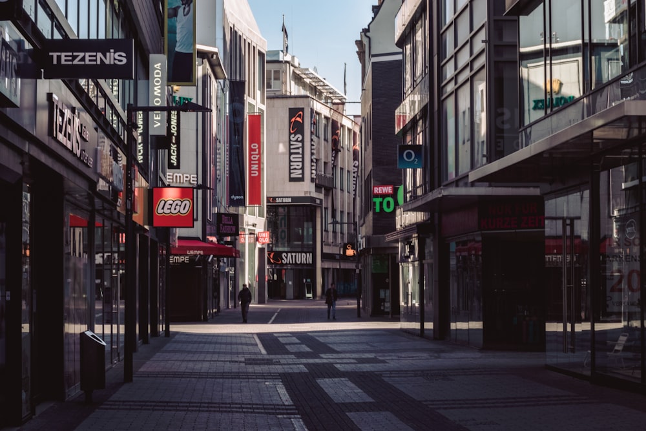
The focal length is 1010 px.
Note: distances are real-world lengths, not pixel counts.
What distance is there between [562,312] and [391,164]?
32542 mm

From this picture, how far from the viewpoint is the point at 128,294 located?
17703 mm

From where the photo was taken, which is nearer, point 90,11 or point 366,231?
point 90,11

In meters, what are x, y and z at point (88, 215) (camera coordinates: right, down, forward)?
(-3.97, 0.00, 17.12)

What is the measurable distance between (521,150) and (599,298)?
2767 millimetres

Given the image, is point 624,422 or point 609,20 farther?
point 609,20

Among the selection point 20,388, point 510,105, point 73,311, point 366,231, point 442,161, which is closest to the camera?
point 20,388

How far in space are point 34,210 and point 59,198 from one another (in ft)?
1.47

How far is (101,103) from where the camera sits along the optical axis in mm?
18938

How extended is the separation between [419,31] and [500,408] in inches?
884

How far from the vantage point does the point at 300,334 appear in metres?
34.5

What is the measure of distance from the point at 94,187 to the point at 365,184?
42252mm

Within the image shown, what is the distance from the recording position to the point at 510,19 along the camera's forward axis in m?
24.3

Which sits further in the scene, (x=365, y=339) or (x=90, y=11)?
(x=365, y=339)

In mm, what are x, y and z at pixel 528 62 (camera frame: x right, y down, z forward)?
(4132, -3084, 20328)

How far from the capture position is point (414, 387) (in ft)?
54.4

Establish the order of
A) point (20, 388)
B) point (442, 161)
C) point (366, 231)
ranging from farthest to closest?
point (366, 231) > point (442, 161) > point (20, 388)

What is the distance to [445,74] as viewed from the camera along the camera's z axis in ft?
96.4

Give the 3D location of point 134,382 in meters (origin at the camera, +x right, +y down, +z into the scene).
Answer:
(-3.25, 2.88, 17.39)

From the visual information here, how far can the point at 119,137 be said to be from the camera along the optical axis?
71.1 feet

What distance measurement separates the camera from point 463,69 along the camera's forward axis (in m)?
27.1

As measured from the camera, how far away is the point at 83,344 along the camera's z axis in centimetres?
1420

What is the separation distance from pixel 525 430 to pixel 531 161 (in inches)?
258
